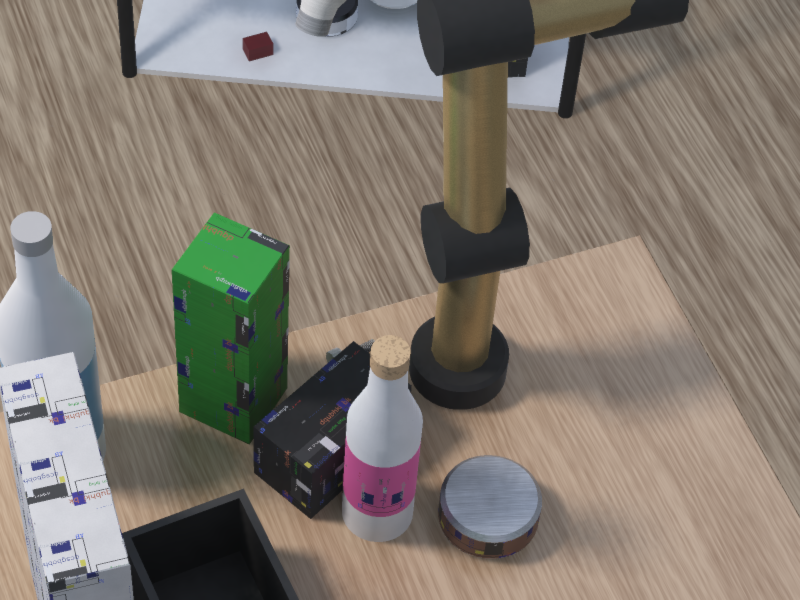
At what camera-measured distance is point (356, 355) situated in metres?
1.82

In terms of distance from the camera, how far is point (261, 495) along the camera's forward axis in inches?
71.46

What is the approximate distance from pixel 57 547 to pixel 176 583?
31.9 cm

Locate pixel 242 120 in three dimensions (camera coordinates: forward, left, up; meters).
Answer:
(2.880, 0.210, 0.240)

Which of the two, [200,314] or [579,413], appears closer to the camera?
[200,314]

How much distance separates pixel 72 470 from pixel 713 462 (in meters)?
0.62

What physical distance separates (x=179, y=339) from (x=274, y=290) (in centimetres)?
9.8

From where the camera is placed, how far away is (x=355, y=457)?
67.25 inches

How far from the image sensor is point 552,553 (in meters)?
1.80

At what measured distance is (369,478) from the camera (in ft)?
5.64

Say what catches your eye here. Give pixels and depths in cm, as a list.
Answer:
- bottle (382,447): 168.1 cm

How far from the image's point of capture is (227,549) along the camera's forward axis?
1767 millimetres

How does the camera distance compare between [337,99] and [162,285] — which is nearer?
[162,285]

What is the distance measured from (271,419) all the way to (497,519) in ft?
0.67

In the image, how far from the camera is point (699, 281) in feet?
9.04

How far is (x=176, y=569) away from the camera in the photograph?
5.758ft

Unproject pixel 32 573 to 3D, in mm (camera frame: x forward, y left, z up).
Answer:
(1728, 295, -219)

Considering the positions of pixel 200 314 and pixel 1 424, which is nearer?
pixel 200 314
